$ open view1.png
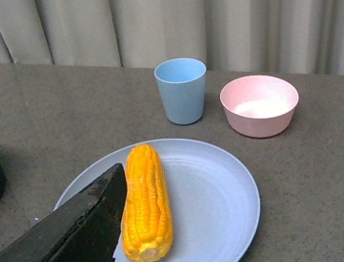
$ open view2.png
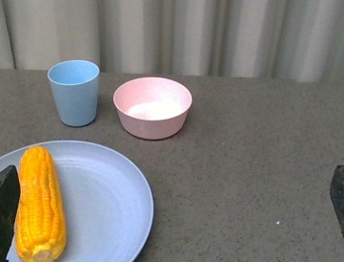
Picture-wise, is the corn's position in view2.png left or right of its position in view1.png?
left
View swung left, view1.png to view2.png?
no
